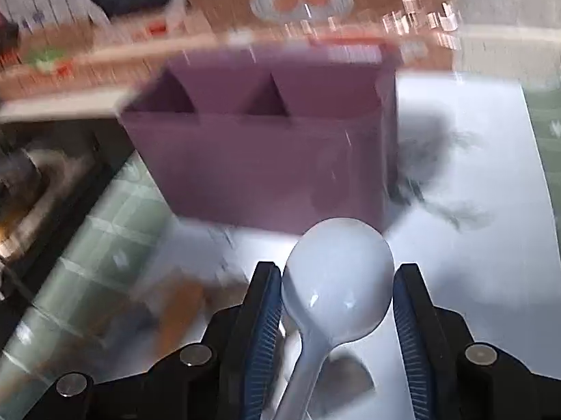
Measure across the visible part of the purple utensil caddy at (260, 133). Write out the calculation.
Actual span: about 13.3 cm
Edges: (258, 48), (263, 229)
Span in the image = sqrt((263 - 258)^2 + (229 - 48)^2) = 181 px
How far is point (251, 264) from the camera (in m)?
0.29
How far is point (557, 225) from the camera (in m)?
0.28
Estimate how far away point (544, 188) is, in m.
0.30
